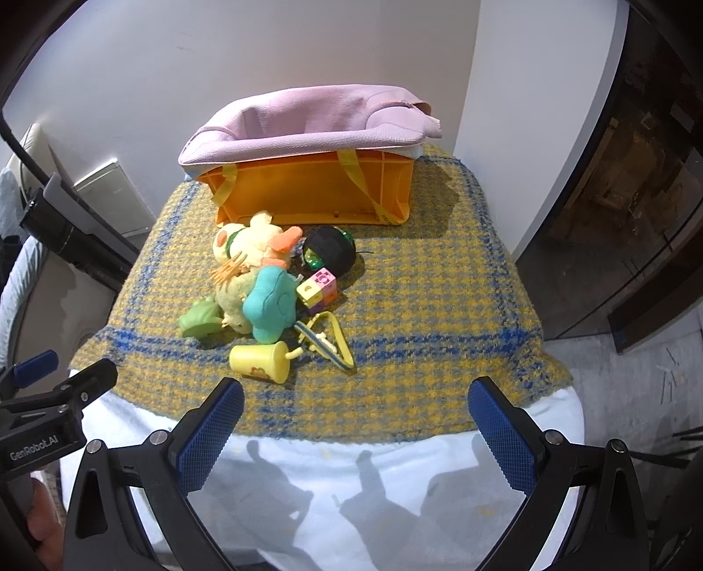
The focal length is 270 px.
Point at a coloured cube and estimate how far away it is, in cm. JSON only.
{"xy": [319, 290], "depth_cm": 27.4}
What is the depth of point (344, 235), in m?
0.294
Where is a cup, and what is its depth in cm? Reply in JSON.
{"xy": [259, 363], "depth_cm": 24.0}
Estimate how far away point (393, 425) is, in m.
0.240
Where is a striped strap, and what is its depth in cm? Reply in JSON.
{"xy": [327, 343], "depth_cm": 27.8}
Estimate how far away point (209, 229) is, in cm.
34.9
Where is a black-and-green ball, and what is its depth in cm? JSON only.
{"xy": [330, 253], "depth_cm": 28.2}
